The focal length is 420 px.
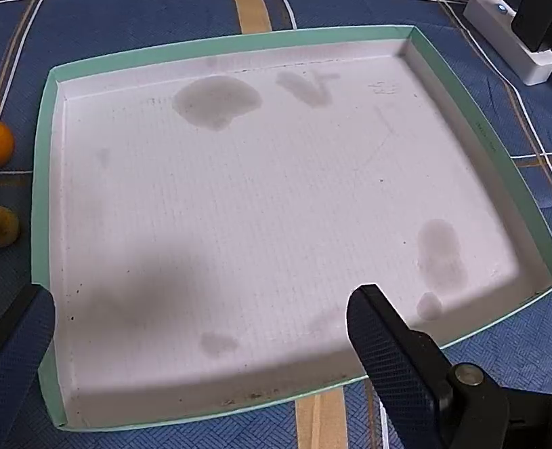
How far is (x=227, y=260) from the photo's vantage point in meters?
0.22

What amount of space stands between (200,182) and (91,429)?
0.500 feet

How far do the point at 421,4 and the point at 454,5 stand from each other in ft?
0.17

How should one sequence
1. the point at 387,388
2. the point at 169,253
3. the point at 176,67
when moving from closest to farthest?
the point at 387,388, the point at 169,253, the point at 176,67

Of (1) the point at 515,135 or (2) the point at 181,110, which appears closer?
(2) the point at 181,110

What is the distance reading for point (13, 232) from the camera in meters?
0.20

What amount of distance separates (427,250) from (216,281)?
0.13 meters

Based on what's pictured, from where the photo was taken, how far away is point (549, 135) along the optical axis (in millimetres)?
312

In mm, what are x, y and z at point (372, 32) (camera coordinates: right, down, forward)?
(82, -149, 302)

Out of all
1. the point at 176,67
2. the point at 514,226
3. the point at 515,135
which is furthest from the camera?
the point at 515,135

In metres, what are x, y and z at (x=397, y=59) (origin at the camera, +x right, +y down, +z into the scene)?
(0.108, -0.136, 0.326)

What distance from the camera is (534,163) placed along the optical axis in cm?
29.4

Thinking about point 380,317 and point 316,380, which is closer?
point 380,317

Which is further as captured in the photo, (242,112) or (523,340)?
(242,112)

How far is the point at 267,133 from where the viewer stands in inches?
10.60

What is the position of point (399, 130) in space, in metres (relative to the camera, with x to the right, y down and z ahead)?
(0.091, -0.065, 0.286)

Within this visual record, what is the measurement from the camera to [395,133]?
28.4 cm

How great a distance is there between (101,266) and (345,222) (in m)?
0.14

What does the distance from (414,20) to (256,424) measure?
1.235 feet

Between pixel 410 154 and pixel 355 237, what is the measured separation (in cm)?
8.0

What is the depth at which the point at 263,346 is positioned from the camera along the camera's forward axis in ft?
0.67

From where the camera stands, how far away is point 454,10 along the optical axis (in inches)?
15.45

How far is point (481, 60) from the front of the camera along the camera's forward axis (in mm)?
346
